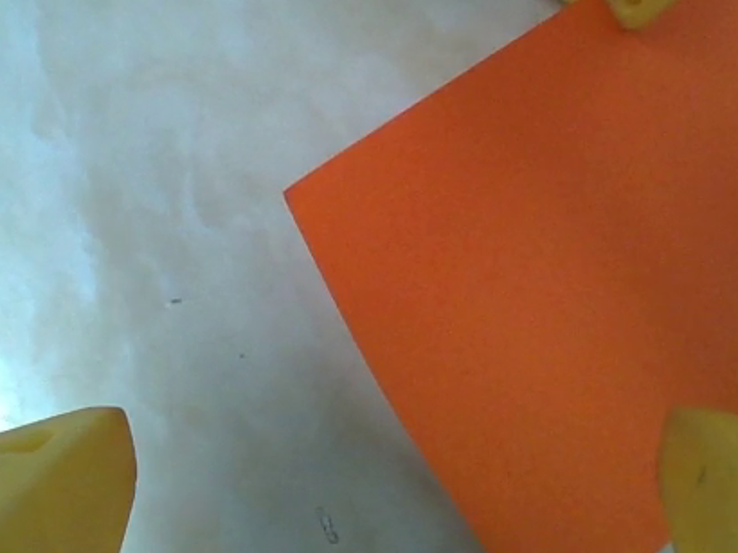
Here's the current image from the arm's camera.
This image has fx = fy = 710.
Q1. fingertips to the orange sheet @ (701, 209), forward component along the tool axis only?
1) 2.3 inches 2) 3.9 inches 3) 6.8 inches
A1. 1

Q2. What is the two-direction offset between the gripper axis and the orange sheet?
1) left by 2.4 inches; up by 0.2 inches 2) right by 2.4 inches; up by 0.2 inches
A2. 2

